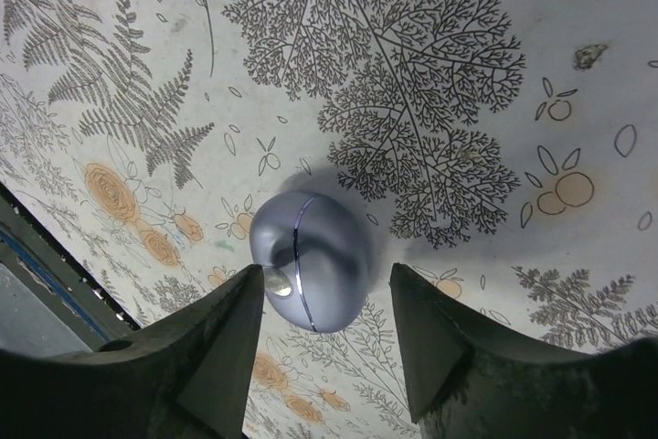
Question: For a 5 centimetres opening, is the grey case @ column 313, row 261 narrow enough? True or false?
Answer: true

